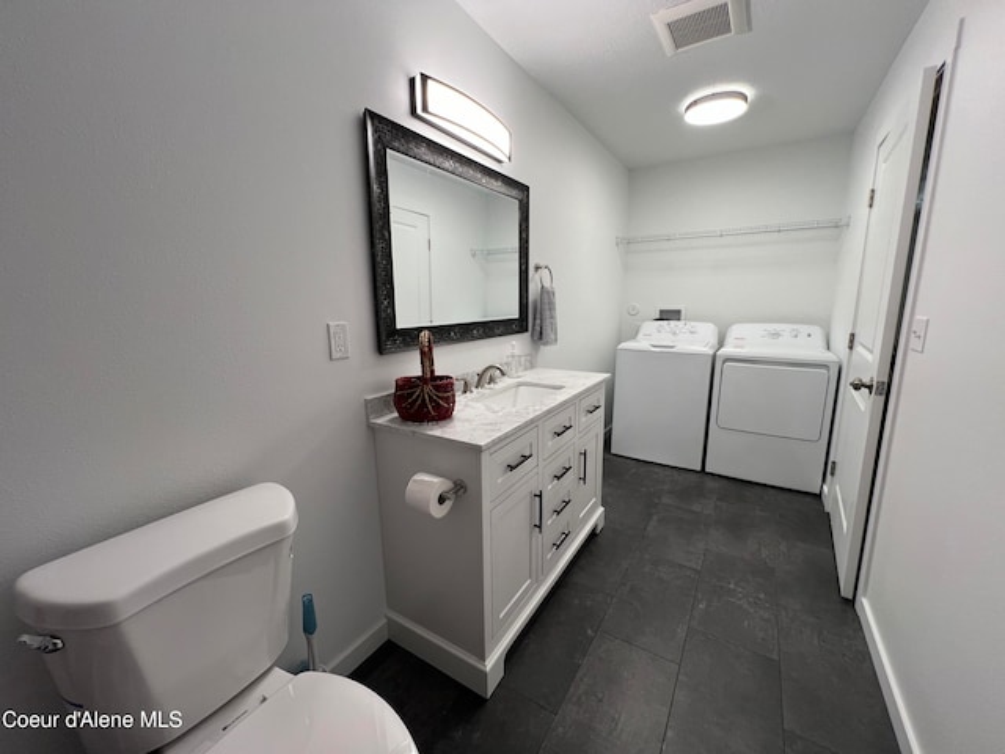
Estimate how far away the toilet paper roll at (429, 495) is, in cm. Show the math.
Opposite edges: (407, 482), (452, 504)
Actual size ≈ 14.5 cm
Size in pixels = √((452 − 407)² + (504 − 482)²) = 50 px
Focal length ≈ 400 px
Depth = focal length × actual size ÷ size in pixels = 400 × 14.5 ÷ 50 = 116.0 cm
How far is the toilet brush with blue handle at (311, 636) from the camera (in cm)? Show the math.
Opposite edges: (305, 593), (317, 671)
Actual size ≈ 21.0 cm
Size in pixels = √((317 − 305)² + (671 − 593)²) = 79 px
Depth = focal length × actual size ÷ size in pixels = 400 × 21.0 ÷ 79 = 106.3 cm
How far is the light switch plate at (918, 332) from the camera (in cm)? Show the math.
Opposite edges: (921, 316), (916, 352)
Actual size ≈ 12.0 cm
Size in pixels = √((921 − 916)² + (352 − 316)²) = 36 px
Depth = focal length × actual size ÷ size in pixels = 400 × 12.0 ÷ 36 = 133.3 cm
